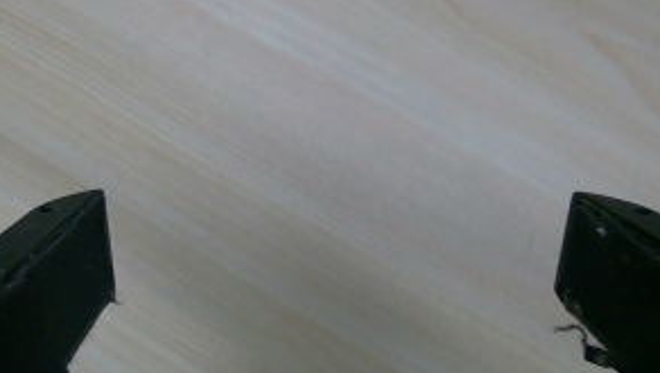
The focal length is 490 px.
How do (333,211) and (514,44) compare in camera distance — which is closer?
(333,211)

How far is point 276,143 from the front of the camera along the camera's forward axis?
0.590 ft

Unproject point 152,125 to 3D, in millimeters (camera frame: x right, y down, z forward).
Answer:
(-66, -23, 177)

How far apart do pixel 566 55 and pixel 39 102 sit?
0.669ft

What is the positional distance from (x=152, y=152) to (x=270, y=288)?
65 millimetres

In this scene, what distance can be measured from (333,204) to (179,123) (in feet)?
0.211

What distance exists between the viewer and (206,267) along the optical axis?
167 millimetres

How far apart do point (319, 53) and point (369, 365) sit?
0.377ft

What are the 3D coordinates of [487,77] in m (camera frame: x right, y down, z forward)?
(0.060, -0.042, 0.194)

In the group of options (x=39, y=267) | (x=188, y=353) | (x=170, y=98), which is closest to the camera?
(x=39, y=267)

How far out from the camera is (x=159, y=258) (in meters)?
0.166

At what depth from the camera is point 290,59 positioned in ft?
0.619

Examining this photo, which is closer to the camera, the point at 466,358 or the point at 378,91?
the point at 466,358

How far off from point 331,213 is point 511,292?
0.222ft

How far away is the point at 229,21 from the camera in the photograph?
0.624 feet

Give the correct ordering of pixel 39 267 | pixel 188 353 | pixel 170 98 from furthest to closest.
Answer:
pixel 170 98 → pixel 188 353 → pixel 39 267

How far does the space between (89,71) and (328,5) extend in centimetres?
9.7

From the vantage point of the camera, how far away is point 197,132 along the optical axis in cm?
17.8

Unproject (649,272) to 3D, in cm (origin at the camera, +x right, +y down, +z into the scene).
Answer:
(4.6, 1.2, 7.4)

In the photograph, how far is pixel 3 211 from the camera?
16.5 cm

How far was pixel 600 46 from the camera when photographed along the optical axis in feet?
0.662

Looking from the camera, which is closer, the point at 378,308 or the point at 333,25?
the point at 378,308

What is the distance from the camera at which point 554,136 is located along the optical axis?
19.1 cm
